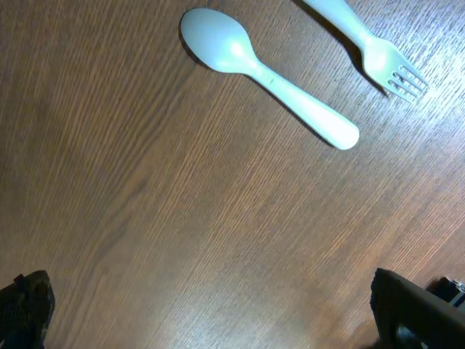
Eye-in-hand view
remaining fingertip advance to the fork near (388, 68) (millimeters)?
About 166 mm.
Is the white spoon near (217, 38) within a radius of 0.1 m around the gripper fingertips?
No
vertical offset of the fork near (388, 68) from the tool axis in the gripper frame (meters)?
The TCP, moving up or down in the gripper's frame to center on the fork near (388, 68), needs to go 0.047 m up.
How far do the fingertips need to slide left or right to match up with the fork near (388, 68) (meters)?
0.133 m to the right, more or less.
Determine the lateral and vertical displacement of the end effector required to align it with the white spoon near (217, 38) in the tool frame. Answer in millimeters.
Move 8 mm to the right and 66 mm up.
